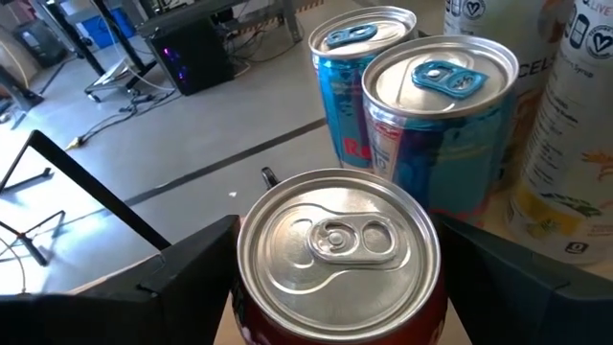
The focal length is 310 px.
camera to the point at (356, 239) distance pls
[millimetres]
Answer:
86 mm.
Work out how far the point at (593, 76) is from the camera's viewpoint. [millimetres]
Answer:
109 mm.
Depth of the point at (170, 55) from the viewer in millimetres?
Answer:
2421 mm.
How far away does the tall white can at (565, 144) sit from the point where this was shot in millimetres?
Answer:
131 mm.
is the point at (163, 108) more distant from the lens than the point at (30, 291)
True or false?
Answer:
True.
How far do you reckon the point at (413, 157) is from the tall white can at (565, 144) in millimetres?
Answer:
76 mm.
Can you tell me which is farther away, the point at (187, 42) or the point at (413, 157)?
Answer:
The point at (187, 42).
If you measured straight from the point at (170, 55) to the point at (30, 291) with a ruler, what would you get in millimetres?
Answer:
1790 mm.
